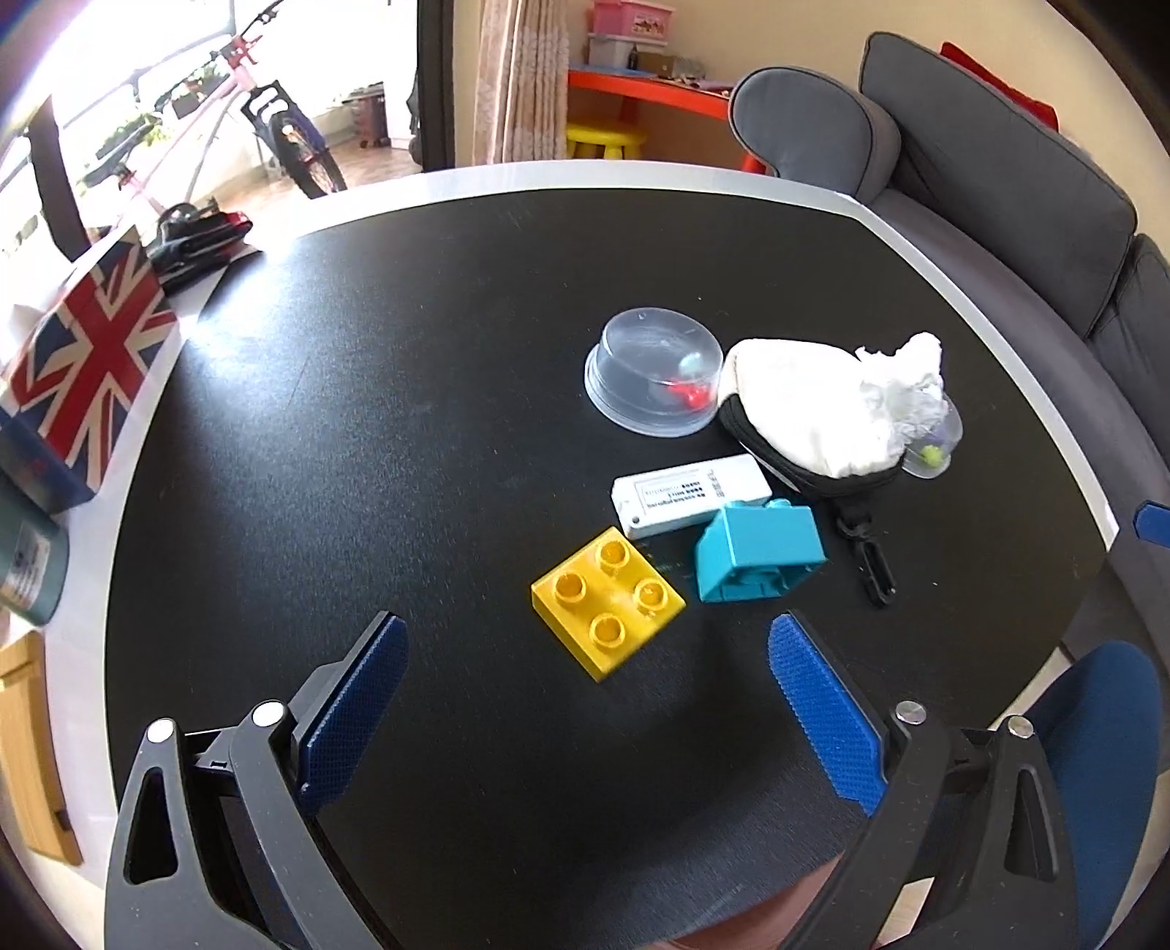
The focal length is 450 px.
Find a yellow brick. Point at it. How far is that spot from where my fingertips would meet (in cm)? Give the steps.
Where the fingertips would meet: at (588, 613), depth ≈ 13.1 cm
Yellow brick: at (608, 611), depth ≈ 11.9 cm
Forward = object depth - fingertip depth = 11.9 - 13.1 = -1.2 cm
Right of the fingertips ≈ 0.5 cm
Down from the fingertips ≈ -0.4 cm
Total distance = sqrt(forward^2 + right^2 + down^2) = sqrt((-1.2)^2 + 0.5^2 + (-0.4)^2) = 1.4 cm
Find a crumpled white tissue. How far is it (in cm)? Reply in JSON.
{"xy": [904, 384], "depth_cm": 13.8}
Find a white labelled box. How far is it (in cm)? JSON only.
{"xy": [692, 494], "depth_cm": 15.2}
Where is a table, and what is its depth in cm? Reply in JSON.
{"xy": [454, 351], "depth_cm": 19.4}
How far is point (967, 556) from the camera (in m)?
0.160
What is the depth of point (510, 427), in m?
0.173
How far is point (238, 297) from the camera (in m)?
0.219
